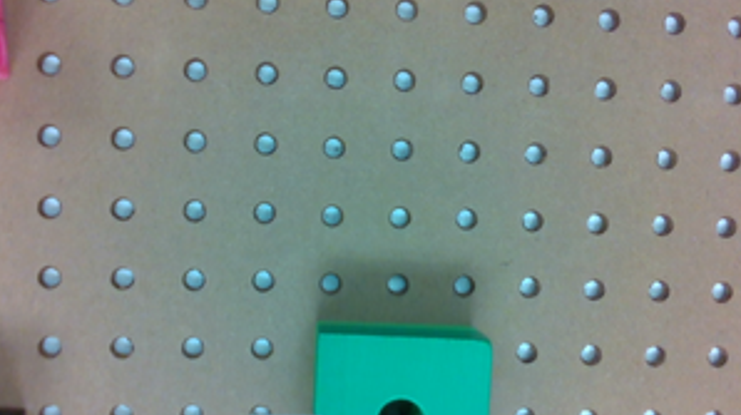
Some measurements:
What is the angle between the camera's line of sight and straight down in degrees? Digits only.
6

